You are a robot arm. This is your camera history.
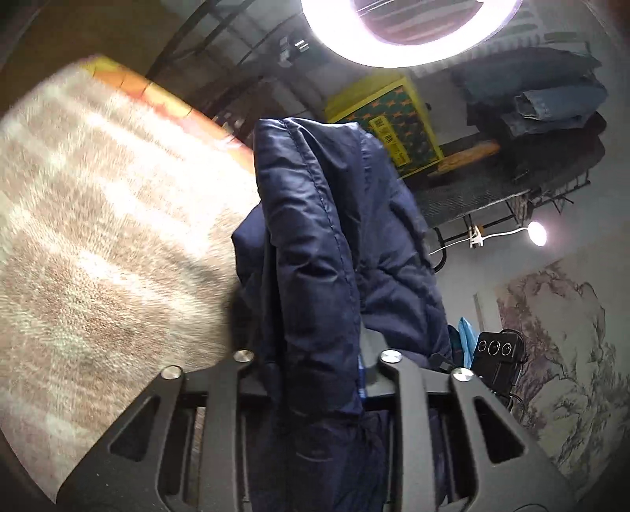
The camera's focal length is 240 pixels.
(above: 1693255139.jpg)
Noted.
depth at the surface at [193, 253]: 11.5 cm
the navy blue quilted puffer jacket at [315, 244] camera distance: 7.8 cm
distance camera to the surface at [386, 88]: 52.5 cm
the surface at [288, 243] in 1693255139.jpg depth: 8.0 cm
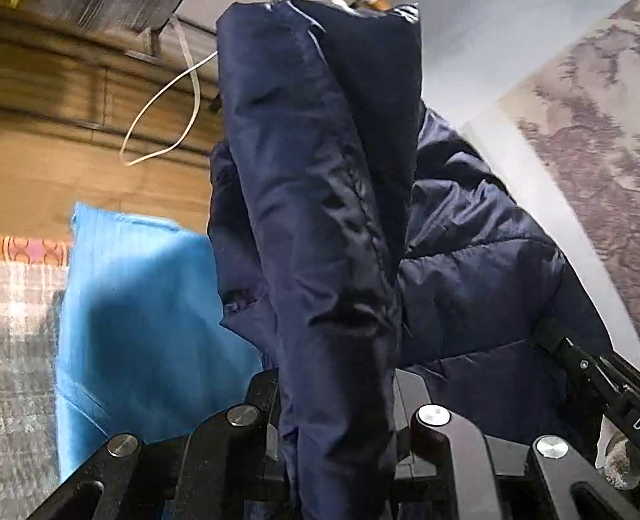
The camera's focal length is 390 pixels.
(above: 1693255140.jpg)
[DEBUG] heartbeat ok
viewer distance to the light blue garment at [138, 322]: 17.2 cm
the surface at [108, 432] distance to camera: 13.2 cm
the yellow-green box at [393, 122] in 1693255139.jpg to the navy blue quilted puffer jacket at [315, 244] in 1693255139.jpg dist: 68.0 cm
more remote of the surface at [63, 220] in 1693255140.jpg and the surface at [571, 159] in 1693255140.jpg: the surface at [571, 159] in 1693255140.jpg
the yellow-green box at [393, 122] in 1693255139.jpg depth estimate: 60.6 cm
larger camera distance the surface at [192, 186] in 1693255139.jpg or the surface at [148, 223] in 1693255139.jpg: the surface at [192, 186] in 1693255139.jpg
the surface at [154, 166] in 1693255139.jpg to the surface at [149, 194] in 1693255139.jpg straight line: 2.1 cm
